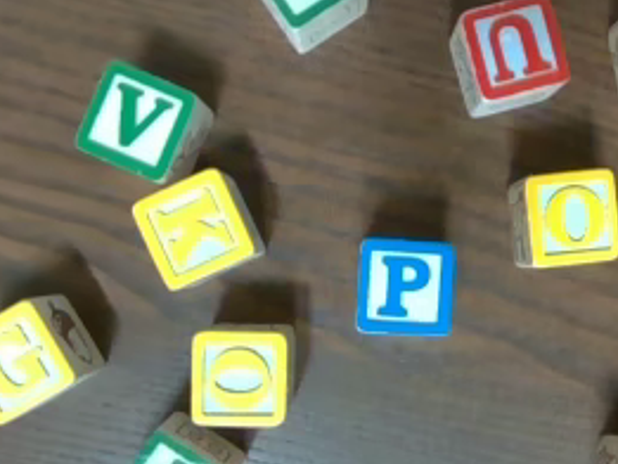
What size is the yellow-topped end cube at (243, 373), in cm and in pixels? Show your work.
True size ≈ 3.1 cm
Opposite edges: (243, 327), (243, 427)
Apparent size = 427 − 327 = 100 px
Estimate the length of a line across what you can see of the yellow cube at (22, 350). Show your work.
True size ≈ 3.1 cm
Opposite edges: (0, 312), (51, 397)
Apparent size = √((51 − 0)² + (397 − 312)²) = 99 px
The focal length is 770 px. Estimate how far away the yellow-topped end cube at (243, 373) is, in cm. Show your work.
Distance from the camera = focal length × true size ÷ apparent size = 770 × 3.1 ÷ 100 = 23.9 cm
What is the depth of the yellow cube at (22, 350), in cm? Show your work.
Distance from the camera = focal length × true size ÷ apparent size = 770 × 3.1 ÷ 99 = 24.1 cm
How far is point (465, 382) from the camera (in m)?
0.28
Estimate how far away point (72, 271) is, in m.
0.27
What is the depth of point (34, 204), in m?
0.27
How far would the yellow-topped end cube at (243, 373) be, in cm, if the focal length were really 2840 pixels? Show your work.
Distance from the camera = focal length × true size ÷ apparent size = 2840 × 3.1 ÷ 100 = 88.0 cm
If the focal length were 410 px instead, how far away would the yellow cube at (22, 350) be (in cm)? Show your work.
Distance from the camera = focal length × true size ÷ apparent size = 410 × 3.1 ÷ 99 = 12.8 cm
